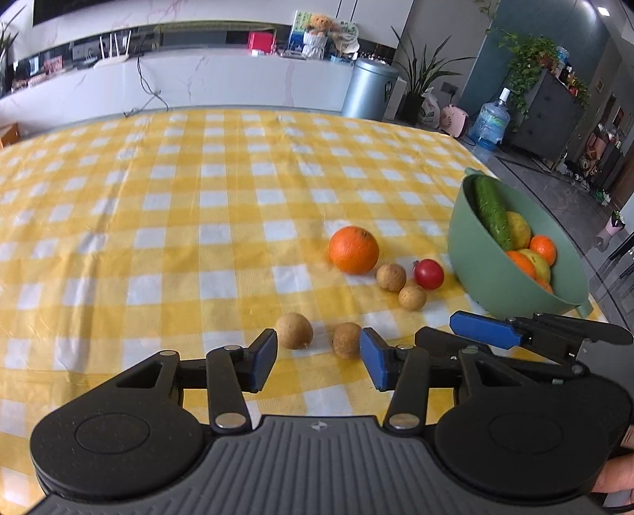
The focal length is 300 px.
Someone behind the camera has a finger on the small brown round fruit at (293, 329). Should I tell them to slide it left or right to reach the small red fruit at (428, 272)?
right
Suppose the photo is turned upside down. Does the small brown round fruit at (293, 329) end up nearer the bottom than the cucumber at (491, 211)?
no
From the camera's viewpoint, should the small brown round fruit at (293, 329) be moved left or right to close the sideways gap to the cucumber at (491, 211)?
right
